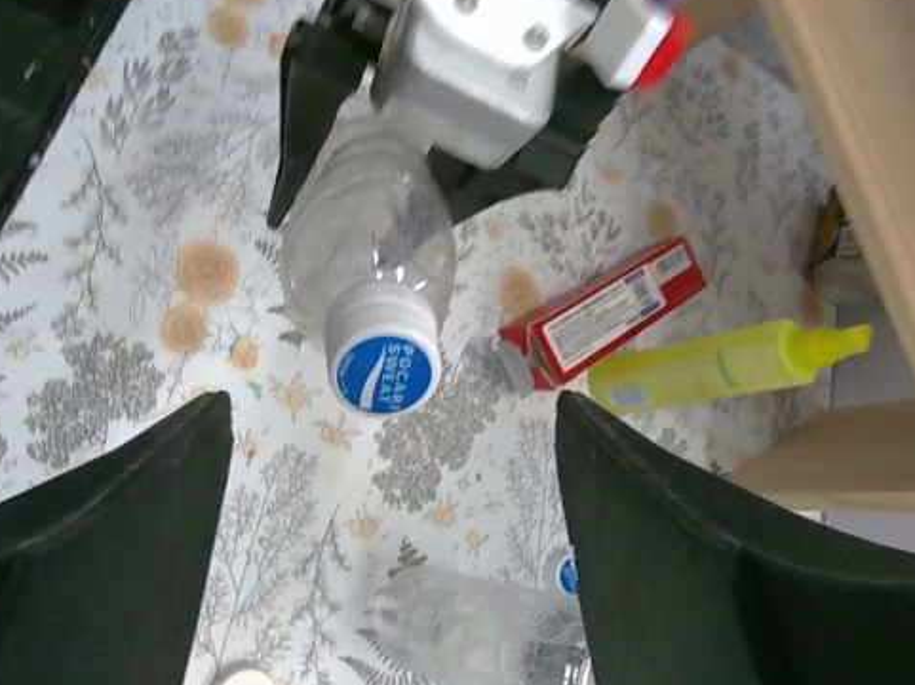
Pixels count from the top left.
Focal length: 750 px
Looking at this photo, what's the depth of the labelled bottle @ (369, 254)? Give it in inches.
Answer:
Close to 8.6 inches.
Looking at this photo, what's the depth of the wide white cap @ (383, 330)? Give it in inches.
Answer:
Close to 7.4 inches.
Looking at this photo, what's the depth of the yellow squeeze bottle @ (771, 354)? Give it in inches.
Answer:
Close to 17.7 inches.
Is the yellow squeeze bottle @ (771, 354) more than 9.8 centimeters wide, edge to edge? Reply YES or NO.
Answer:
NO
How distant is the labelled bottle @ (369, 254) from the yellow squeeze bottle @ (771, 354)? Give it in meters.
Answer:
The distance is about 0.331 meters.
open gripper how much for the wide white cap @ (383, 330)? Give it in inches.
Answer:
Close to 1.1 inches.
